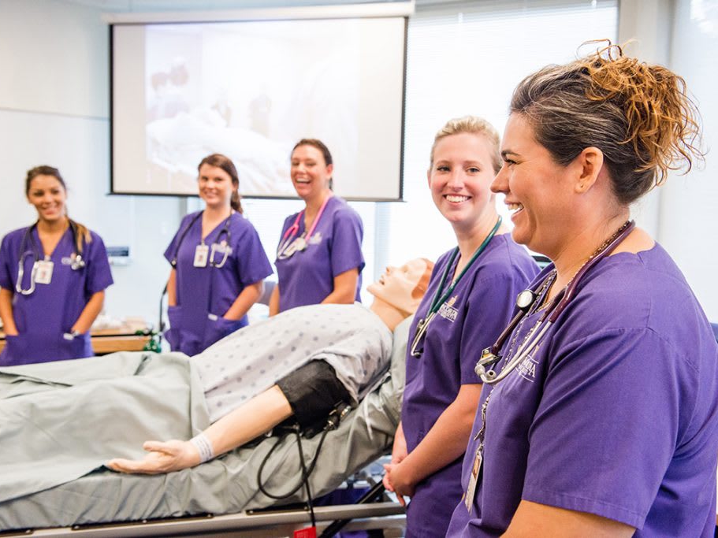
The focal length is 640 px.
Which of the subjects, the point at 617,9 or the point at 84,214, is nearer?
the point at 617,9

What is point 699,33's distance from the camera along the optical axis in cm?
352

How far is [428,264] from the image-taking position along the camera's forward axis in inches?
87.0

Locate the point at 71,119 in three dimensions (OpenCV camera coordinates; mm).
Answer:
(-2109, -1098, 4659)

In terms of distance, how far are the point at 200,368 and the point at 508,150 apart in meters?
1.42

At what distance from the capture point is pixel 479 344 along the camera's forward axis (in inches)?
50.8

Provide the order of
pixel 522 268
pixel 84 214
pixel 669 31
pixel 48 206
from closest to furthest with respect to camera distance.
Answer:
pixel 522 268
pixel 48 206
pixel 669 31
pixel 84 214

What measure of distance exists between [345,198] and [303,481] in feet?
8.90

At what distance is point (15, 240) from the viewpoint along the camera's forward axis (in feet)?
9.88

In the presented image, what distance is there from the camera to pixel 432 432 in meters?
1.39

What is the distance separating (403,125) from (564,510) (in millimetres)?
3550

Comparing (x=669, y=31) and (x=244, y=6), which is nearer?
(x=669, y=31)

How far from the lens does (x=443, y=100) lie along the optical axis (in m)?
4.45

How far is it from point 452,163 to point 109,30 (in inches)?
151

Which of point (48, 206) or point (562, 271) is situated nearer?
point (562, 271)

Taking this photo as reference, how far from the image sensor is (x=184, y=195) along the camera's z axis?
4.47m

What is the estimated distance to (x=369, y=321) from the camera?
6.74ft

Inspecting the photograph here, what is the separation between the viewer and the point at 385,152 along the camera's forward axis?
414cm

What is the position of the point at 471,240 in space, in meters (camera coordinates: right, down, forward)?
(0.26, -0.06, 1.46)

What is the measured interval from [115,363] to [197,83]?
9.57 feet

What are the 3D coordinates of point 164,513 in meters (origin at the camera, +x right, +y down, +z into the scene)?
(-0.51, 0.64, 1.66)

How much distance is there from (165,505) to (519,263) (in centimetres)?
110

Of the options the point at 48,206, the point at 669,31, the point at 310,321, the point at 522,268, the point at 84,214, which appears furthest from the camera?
the point at 84,214
